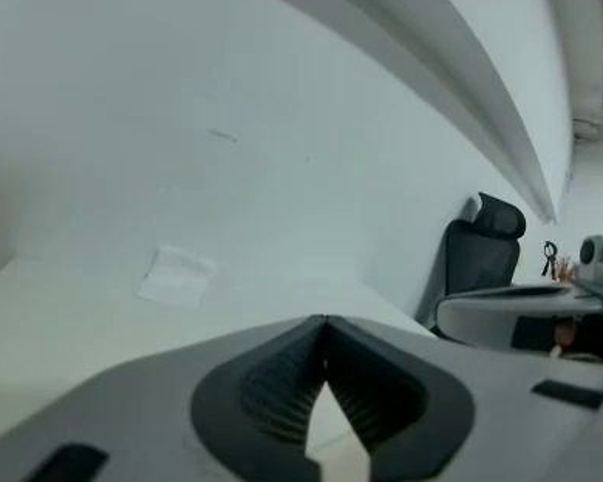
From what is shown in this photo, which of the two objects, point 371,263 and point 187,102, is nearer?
point 187,102

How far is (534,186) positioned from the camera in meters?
1.401

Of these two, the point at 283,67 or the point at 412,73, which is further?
the point at 412,73

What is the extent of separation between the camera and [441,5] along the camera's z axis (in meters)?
0.296

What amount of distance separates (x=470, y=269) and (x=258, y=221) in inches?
35.35

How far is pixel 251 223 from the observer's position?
18.01 inches

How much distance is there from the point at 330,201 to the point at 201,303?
33.5cm

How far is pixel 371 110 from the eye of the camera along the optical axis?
1.568ft

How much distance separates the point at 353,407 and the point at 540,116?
1.563 m

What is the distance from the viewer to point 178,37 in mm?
270

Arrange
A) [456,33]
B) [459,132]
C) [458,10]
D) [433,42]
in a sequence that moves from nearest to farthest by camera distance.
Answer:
[458,10]
[456,33]
[433,42]
[459,132]

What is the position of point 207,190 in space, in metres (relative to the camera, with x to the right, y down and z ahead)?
(-0.167, -0.085, 0.397)

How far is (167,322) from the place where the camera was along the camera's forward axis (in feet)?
1.092

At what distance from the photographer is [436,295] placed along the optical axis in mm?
992

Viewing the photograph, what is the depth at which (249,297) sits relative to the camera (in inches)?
18.03

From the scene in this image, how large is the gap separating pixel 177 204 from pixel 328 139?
0.324 meters

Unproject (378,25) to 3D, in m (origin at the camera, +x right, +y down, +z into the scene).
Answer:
(0.173, -0.511, 0.391)
